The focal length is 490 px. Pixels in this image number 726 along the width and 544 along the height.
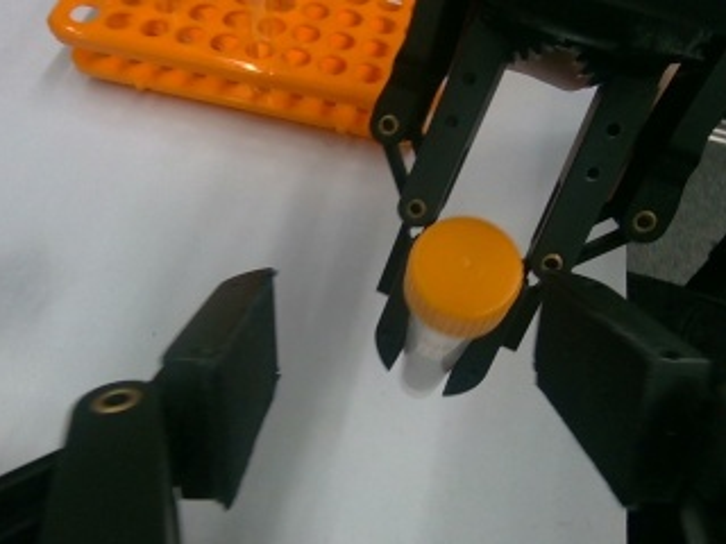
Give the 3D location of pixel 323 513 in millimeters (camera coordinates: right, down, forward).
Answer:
(-19, 115, 233)

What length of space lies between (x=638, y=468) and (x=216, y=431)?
6.2 cm

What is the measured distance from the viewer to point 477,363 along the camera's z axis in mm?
139

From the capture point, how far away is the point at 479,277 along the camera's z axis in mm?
88

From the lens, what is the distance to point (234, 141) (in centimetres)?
32.4

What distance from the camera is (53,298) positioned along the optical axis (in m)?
0.269

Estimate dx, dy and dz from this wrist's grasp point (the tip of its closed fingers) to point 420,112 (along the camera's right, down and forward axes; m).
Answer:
(0.005, -0.048, 0.012)

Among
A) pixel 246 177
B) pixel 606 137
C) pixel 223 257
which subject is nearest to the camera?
pixel 606 137

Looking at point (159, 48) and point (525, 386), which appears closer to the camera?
point (525, 386)

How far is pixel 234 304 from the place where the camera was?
85 millimetres

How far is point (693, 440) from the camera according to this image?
70mm

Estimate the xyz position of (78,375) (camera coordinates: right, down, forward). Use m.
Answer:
(-0.146, 0.053, 0.252)

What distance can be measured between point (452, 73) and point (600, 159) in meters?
0.040

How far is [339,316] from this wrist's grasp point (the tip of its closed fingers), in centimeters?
16.5

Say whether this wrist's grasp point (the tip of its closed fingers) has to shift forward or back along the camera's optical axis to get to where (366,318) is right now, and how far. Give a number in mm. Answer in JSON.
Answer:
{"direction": "forward", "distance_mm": 164}

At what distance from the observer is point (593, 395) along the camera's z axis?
0.267 ft

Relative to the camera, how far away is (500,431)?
255 mm

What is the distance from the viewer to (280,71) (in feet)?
0.952

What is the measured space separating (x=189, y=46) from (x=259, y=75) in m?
0.045

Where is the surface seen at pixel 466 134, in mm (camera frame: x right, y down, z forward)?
(25, -34, 120)

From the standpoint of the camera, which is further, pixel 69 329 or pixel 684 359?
pixel 69 329

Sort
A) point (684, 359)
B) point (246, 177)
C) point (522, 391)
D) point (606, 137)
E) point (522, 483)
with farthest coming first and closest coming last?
point (246, 177)
point (522, 391)
point (522, 483)
point (606, 137)
point (684, 359)

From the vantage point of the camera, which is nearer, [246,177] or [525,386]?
[525,386]

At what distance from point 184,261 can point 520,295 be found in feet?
0.687

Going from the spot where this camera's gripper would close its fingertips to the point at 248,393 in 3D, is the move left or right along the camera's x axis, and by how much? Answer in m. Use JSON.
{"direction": "left", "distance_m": 0.028}

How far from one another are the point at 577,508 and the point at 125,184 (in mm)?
312

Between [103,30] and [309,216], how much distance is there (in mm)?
167
